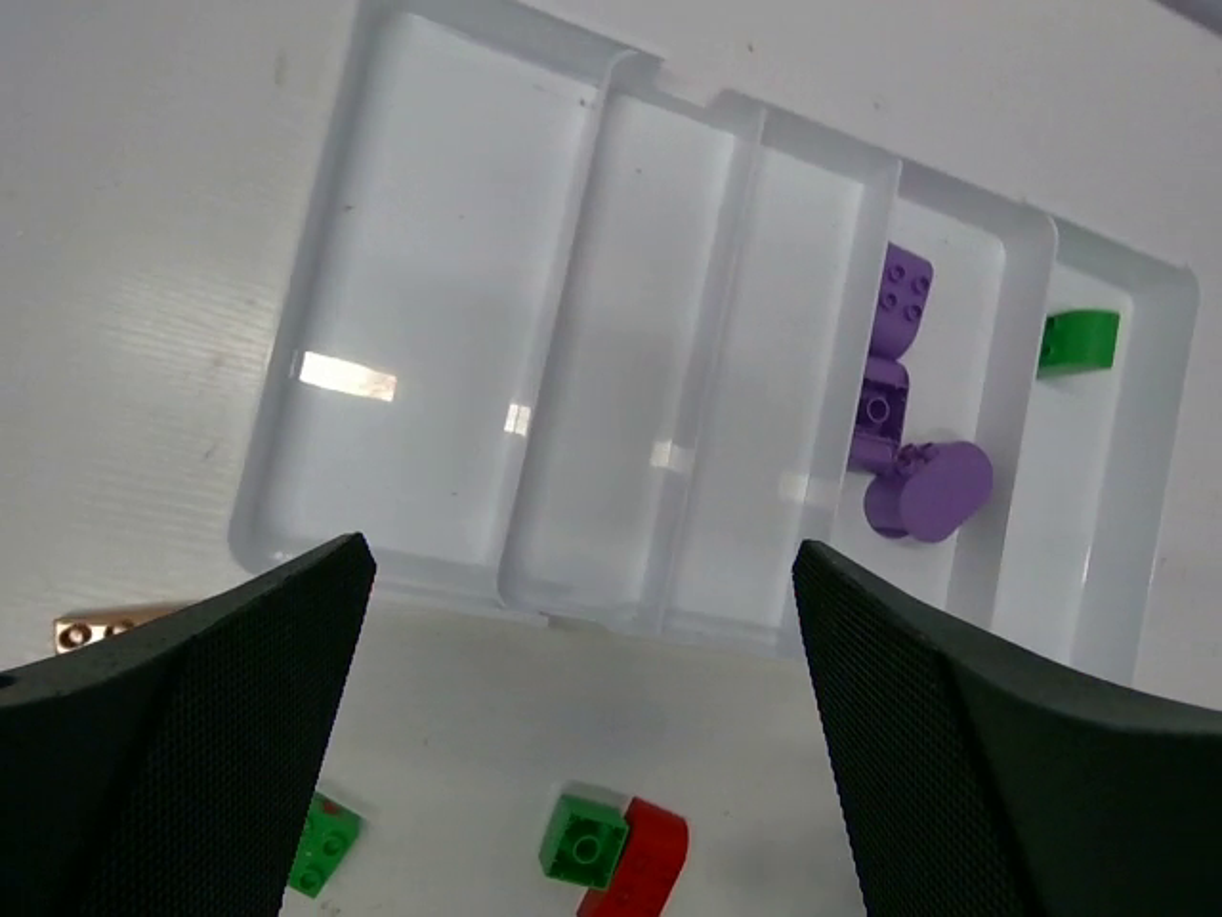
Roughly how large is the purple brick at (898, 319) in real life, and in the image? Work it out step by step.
Real size ≈ 5.7 cm
Edge pixels: (891, 359), (912, 252)
Size in pixels = √((912 - 891)² + (359 - 252)²) = 109 px
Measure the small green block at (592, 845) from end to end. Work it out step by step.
Real size ≈ 3.6 cm
Edge pixels: (547, 832), (620, 853)
Size in pixels = √((620 - 547)² + (853 - 832)²) = 76 px
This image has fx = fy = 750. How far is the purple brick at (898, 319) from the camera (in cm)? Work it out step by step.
Depth = focal length · real size / size in pixels = 750 · 5.7 / 109 = 39.2 cm
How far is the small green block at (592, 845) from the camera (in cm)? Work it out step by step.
Depth = focal length · real size / size in pixels = 750 · 3.6 / 76 = 35.5 cm
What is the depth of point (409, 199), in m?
0.346
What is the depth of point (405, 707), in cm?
34.5
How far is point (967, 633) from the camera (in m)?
0.097
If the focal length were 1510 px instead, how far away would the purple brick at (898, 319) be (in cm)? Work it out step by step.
Depth = focal length · real size / size in pixels = 1510 · 5.7 / 109 = 79.0 cm
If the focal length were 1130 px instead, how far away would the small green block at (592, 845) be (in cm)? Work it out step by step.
Depth = focal length · real size / size in pixels = 1130 · 3.6 / 76 = 53.5 cm
